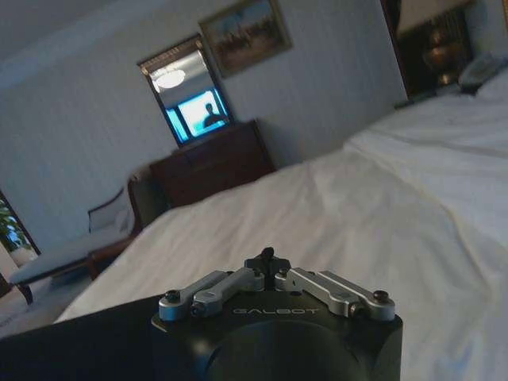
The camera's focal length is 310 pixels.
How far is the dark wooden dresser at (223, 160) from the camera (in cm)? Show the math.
Actual size ~ 111.4 cm
Endpoints: (161, 185), (264, 144)
Size in pixels = sqrt((264 - 161)**2 + (185 - 144)**2) = 111 px
Distance = focal length * actual size / size in pixels = 310 * 111.4 / 111 = 311.1 cm
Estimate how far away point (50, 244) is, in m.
3.967
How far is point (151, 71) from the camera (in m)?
3.314
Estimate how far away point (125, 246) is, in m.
1.775
